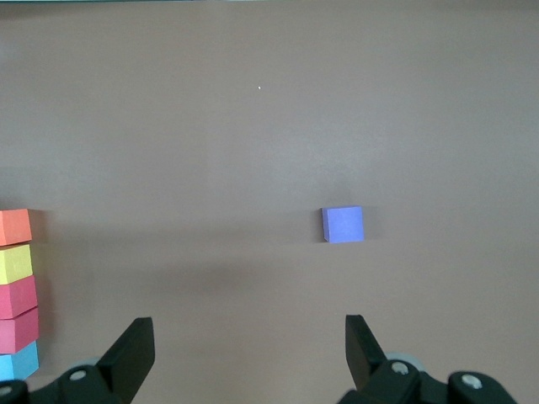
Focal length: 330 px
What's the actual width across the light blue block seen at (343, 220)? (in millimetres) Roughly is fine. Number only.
67
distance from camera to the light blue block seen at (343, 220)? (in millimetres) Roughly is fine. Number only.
564
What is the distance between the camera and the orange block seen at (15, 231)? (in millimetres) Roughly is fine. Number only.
579
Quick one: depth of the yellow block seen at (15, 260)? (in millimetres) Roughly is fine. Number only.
580
